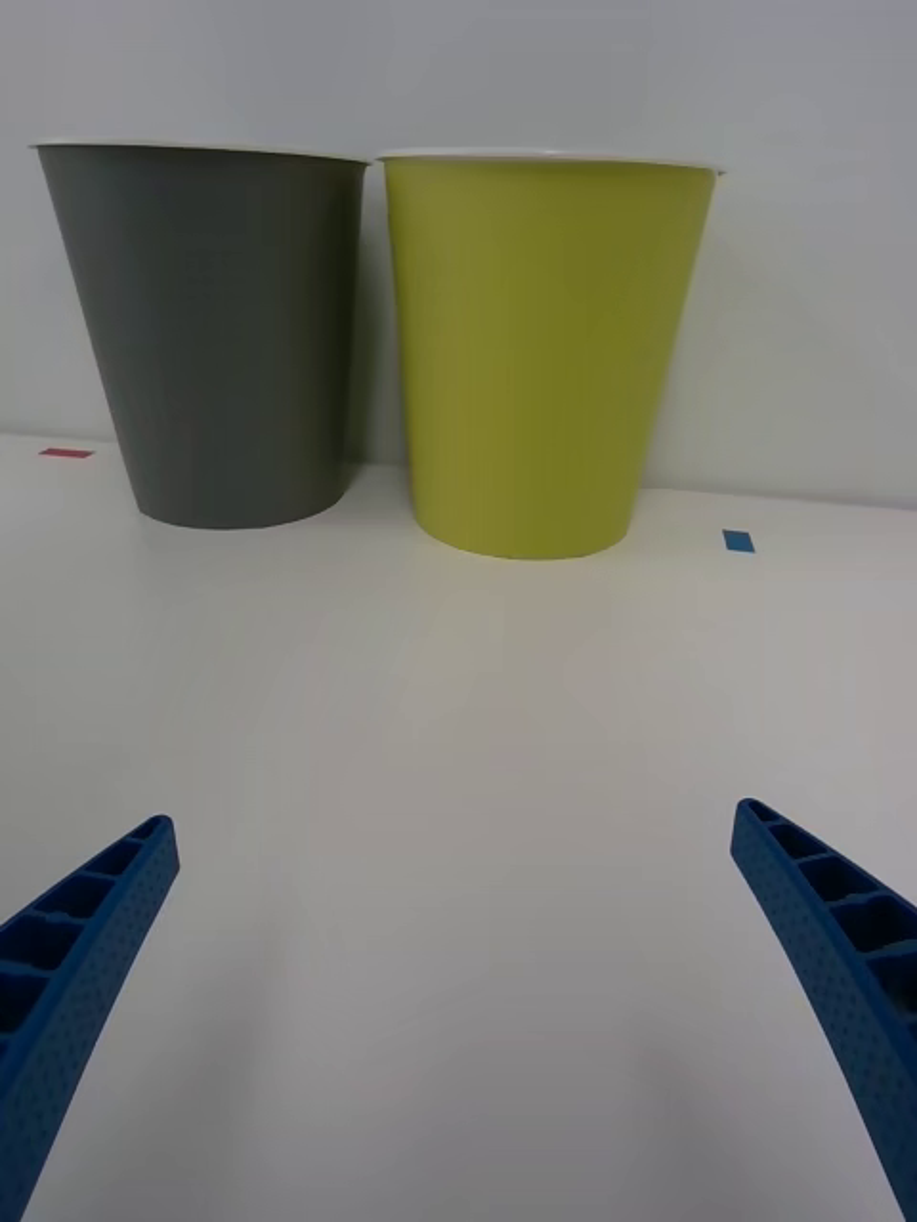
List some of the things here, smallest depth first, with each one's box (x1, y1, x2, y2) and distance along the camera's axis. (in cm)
1. yellow-green bucket: [382, 151, 716, 558]; 40.7 cm
2. dark gray bucket: [38, 143, 365, 529]; 43.7 cm

